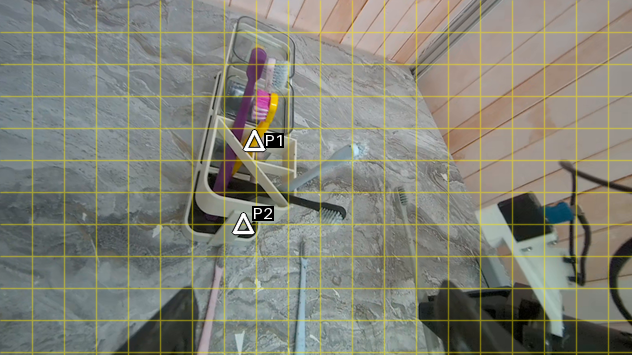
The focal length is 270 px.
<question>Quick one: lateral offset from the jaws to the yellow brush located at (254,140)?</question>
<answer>Around 2.0 inches to the left.</answer>
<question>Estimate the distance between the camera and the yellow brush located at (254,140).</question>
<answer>Maybe 8.8 inches.</answer>
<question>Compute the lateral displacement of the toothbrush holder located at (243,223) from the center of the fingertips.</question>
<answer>Roughly 2.6 inches to the left.</answer>
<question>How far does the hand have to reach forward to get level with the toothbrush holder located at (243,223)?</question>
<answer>I'd say 4.8 inches.</answer>
